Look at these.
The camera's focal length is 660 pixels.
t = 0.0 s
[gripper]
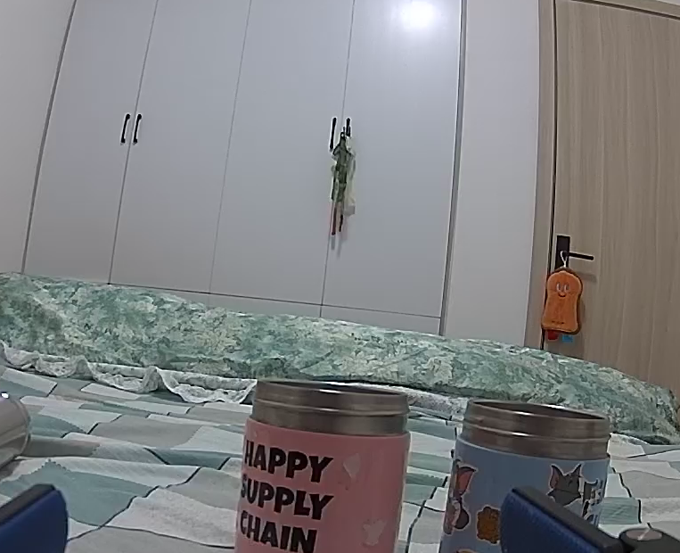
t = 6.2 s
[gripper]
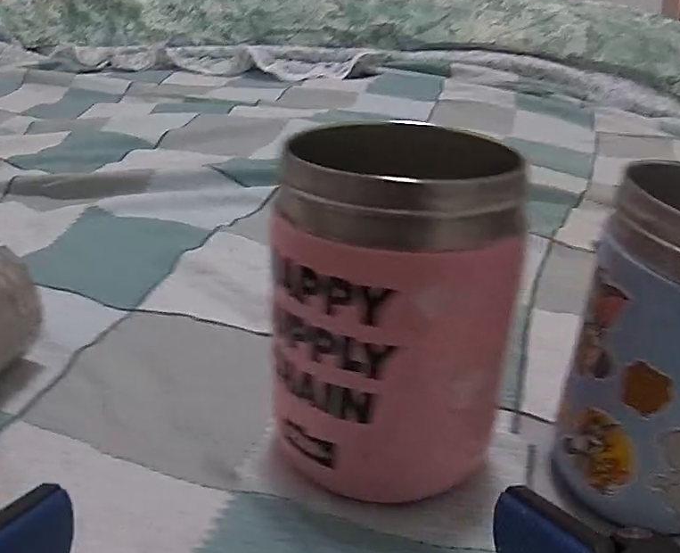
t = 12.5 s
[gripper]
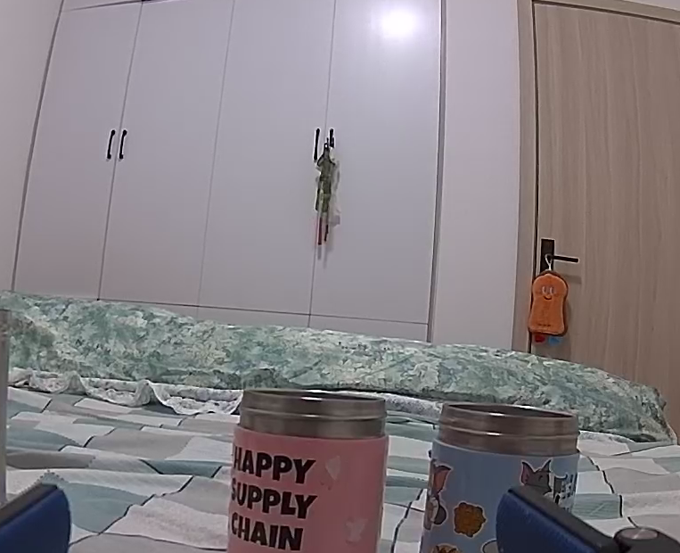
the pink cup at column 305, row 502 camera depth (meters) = 0.30
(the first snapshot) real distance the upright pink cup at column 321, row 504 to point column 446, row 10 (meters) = 2.54
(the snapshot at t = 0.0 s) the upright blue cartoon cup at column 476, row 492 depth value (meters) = 0.30
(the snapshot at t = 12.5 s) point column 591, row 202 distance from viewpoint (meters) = 2.37
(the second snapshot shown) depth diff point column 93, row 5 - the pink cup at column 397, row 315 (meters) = 1.02
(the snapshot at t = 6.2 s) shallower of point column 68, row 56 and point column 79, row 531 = point column 79, row 531
